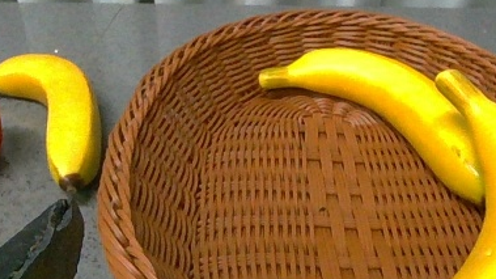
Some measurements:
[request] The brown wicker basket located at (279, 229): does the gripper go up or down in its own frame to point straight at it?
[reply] down
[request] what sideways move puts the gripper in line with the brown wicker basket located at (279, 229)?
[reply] right 1.7 centimeters
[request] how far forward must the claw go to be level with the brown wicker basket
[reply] 14.2 centimeters
